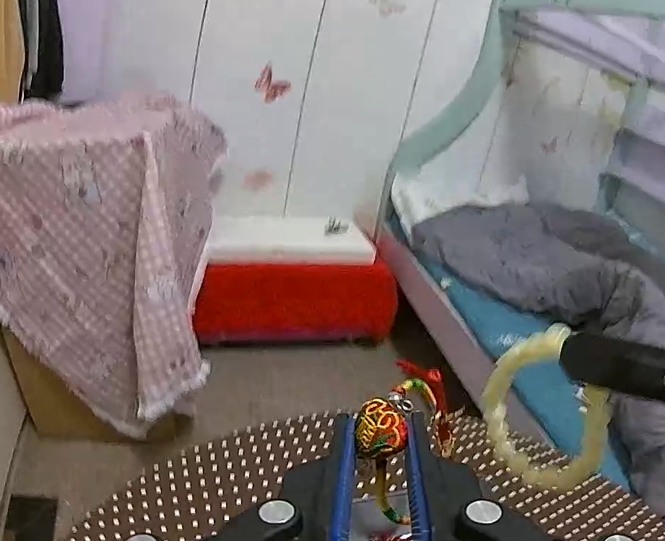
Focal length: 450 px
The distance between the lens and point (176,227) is 1.03 metres.
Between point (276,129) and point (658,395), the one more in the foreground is point (658,395).
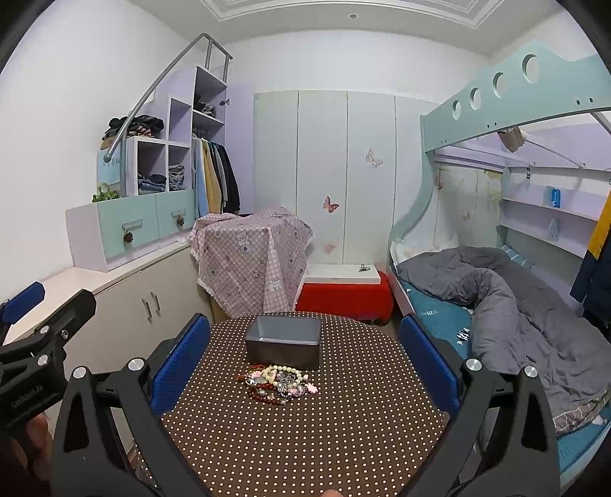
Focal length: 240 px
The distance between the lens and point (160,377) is 0.06 metres.
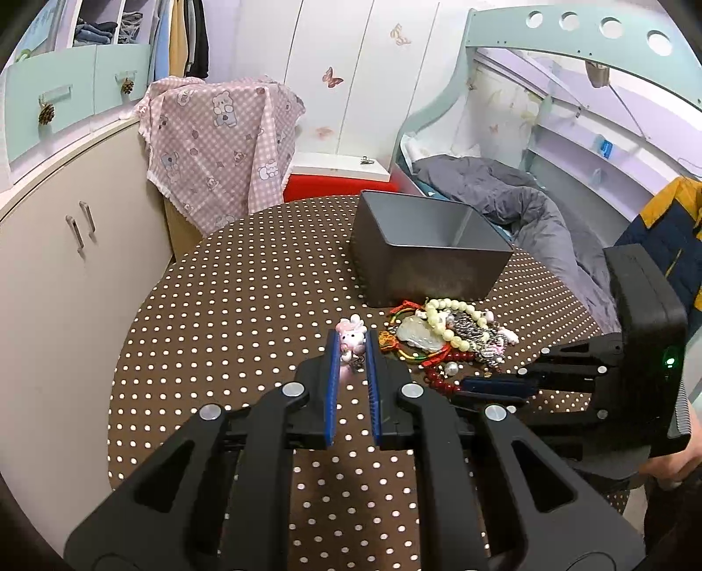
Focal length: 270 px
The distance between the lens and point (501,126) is 1.61 metres.
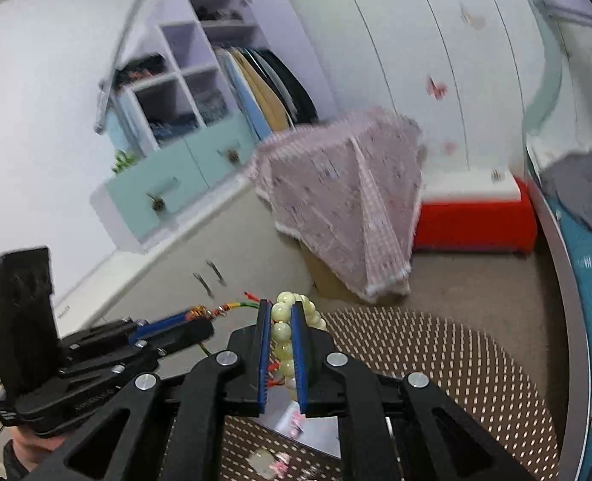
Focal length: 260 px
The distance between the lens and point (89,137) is 0.88 metres.
